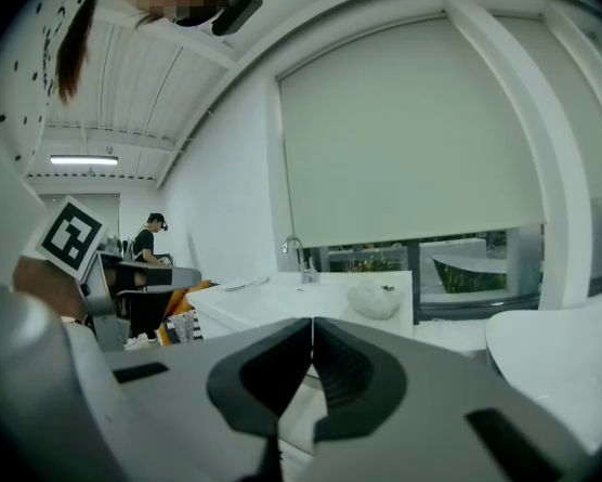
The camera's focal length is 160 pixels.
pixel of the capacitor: Capacitor not found.
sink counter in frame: Yes.
